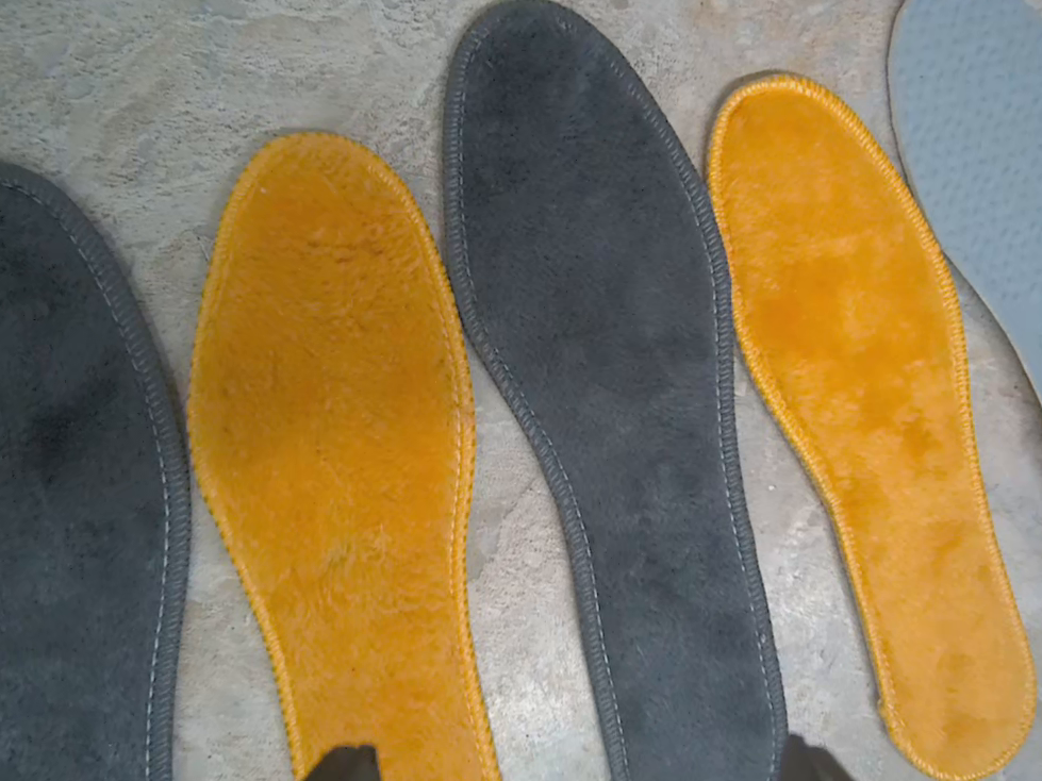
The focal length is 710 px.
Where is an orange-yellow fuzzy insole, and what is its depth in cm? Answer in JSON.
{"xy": [841, 280], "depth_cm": 24.3}
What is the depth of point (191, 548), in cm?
20.8
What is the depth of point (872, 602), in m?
0.248
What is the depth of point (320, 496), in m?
0.210
